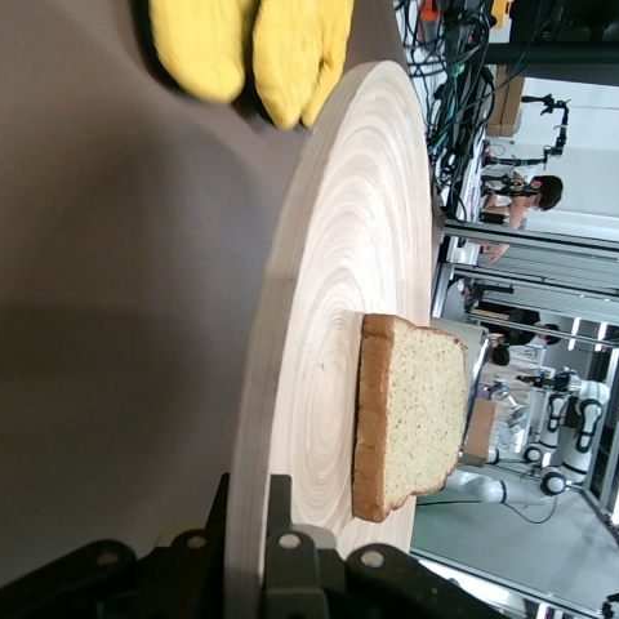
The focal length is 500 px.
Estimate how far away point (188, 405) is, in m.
0.332
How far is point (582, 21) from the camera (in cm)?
93.3
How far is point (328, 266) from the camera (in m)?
0.216
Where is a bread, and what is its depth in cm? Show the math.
Pixel: (412, 413)
Endpoints: (404, 503), (417, 327)
Size in pixels = √((417 − 404)² + (503 − 327)²) = 176 px
Real size ≈ 10.1 cm
Distance from the camera = focal length × real size ÷ size in pixels = 500 × 10.1 ÷ 176 = 28.7 cm
